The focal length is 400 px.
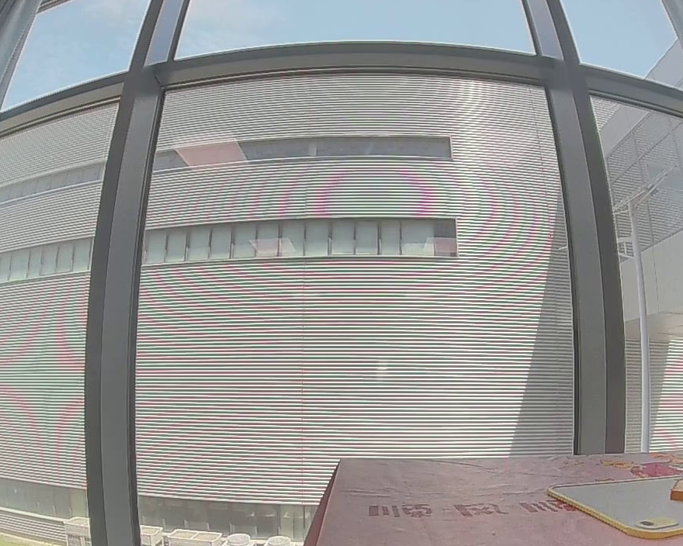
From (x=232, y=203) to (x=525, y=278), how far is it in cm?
95.5

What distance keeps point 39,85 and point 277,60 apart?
107.1cm

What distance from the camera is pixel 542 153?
52.32 inches

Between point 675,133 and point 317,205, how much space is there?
4.686 feet

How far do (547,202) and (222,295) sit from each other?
3.566 feet

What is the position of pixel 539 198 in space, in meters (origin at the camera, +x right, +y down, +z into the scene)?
(0.644, -0.271, 1.283)

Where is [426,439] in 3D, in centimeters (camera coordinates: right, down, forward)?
(25.2, 47.4, 109.1)

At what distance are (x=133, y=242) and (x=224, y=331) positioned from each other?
16.95 inches

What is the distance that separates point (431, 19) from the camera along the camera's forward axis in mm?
1502

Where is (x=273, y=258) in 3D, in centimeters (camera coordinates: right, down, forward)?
(-20.8, -4.9, 126.5)

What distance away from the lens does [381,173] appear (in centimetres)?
132.7

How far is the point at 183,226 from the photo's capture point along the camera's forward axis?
1.321 metres

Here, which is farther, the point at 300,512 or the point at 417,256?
the point at 417,256

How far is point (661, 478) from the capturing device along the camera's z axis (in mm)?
422

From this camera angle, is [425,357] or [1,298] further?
[1,298]

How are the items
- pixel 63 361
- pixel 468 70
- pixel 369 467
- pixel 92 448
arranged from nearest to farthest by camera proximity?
pixel 369 467 < pixel 92 448 < pixel 63 361 < pixel 468 70

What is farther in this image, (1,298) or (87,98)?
(87,98)

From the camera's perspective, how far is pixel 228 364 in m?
1.184

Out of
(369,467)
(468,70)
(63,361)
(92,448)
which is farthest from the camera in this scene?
(468,70)

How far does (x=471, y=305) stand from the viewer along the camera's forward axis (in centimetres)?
119.4

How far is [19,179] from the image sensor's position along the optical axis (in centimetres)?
141.4

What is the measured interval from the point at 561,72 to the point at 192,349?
5.072ft

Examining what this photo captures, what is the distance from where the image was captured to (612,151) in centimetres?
131.5
